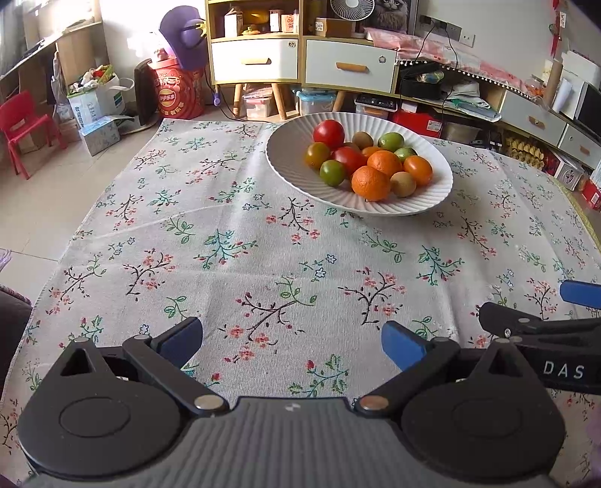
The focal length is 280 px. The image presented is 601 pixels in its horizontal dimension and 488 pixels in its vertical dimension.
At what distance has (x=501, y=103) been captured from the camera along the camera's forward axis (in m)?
0.85

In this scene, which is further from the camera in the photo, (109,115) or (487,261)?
(109,115)

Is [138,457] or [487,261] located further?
[487,261]

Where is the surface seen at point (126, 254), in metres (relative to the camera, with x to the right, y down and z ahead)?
(-0.163, -0.003, 0.241)

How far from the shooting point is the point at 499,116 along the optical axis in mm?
869

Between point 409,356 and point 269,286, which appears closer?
point 409,356

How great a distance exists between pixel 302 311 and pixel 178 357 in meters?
0.12

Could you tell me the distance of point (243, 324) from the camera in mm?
204

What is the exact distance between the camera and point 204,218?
0.889ft

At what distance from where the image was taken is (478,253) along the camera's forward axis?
0.24 metres

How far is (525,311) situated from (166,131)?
555 mm

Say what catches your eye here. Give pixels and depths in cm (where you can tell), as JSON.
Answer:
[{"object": "white ribbed bowl", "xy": [286, 165], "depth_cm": 27.6}, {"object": "tiled floor", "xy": [45, 195]}, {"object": "floral tablecloth", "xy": [263, 263], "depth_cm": 23.8}]

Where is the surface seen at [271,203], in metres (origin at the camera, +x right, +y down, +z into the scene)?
(-0.021, -0.055, 0.283)

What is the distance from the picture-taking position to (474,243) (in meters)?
0.25

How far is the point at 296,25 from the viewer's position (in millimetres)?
832

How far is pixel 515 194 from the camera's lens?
1.039 feet

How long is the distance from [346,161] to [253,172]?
109mm

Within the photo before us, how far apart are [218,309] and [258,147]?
0.24 meters
